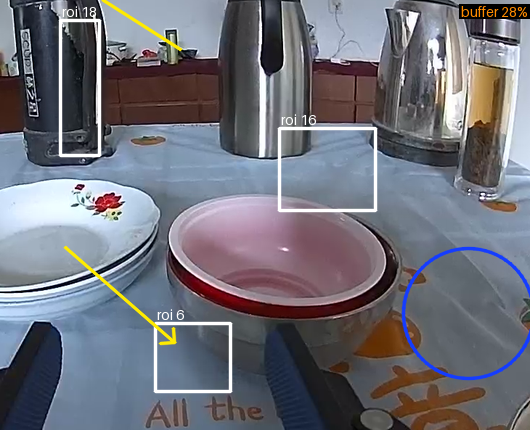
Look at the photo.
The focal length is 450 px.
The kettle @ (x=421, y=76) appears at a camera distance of 588 mm.
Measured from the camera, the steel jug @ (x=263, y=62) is 509 mm away.
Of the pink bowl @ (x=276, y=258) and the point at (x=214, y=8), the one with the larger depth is the point at (x=214, y=8).
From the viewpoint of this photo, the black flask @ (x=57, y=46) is 485 mm away.
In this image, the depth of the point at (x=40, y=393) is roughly 90 mm.
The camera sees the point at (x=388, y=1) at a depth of 2461 mm.
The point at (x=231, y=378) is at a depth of 227 mm.
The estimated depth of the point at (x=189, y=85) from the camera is 2136 mm.
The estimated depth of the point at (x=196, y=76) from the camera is 2124 mm.
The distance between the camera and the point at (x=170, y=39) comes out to 2181 mm.
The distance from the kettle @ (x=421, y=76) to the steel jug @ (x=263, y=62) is 241 mm.
